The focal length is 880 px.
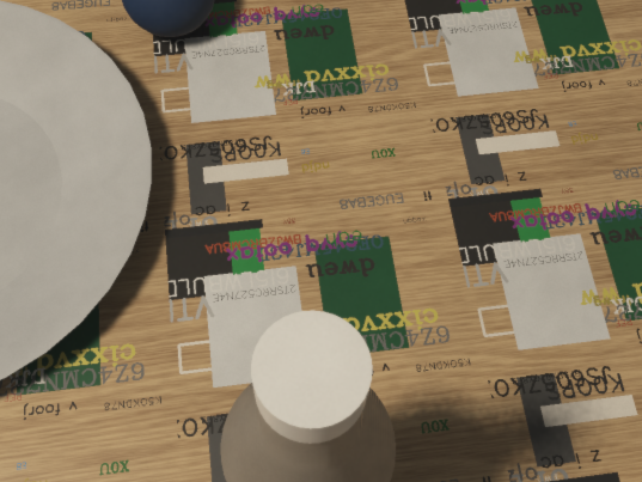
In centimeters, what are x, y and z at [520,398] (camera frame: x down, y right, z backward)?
(8.1, 10.2, -45.2)

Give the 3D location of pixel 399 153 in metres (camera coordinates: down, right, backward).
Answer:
(-0.051, 0.046, -0.511)

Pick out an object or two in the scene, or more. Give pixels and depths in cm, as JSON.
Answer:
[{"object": "bottle", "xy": [309, 423], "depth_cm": 21.2}]

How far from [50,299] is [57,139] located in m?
0.102

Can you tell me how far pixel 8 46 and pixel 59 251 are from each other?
137 millimetres

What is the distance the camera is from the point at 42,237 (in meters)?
0.479

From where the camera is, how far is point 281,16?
55.1cm

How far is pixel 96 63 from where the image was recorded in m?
0.506

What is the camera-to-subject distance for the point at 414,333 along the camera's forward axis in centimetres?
46.5

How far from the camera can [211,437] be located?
440 mm

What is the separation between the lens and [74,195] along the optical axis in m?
0.488

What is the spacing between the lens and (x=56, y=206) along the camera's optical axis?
0.488 meters

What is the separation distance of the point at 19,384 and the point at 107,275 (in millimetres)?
71

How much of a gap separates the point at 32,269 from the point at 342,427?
29.8 centimetres

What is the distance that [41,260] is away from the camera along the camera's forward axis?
18.60 inches
